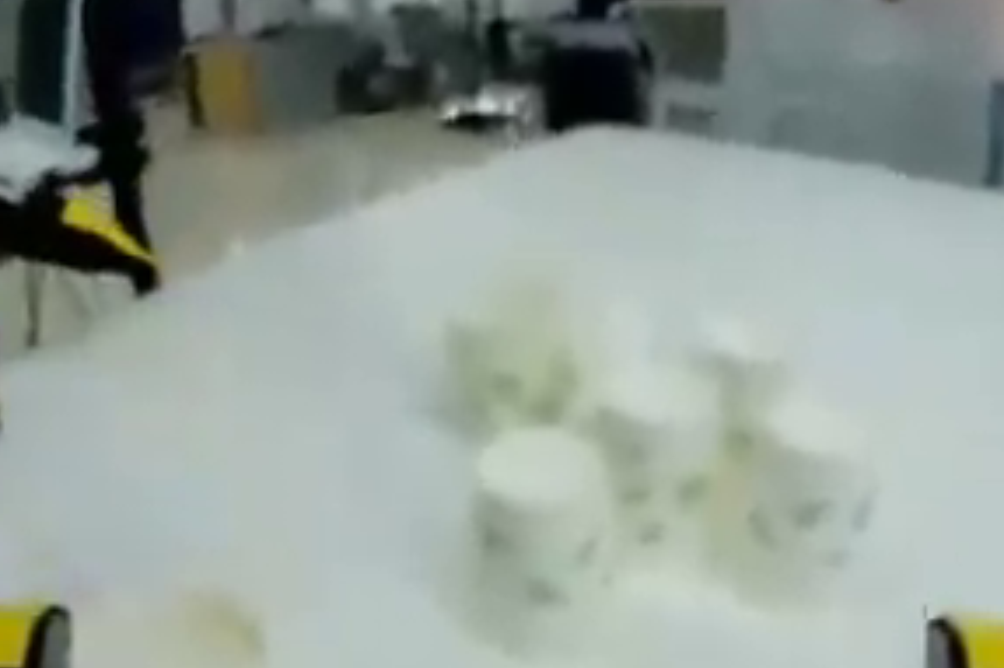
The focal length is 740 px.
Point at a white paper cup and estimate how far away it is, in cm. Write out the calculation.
Location: (540, 477)
Opposite edges: (474, 536), (606, 536)
Size in the image = 606 − 474 = 132 px
Physical size ≈ 5.2 cm
Distance = focal length × physical size ÷ size in the image = 740 × 5.2 ÷ 132 = 29.2 cm
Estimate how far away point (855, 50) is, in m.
1.008
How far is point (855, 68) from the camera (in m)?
1.014
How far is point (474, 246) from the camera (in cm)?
75.0
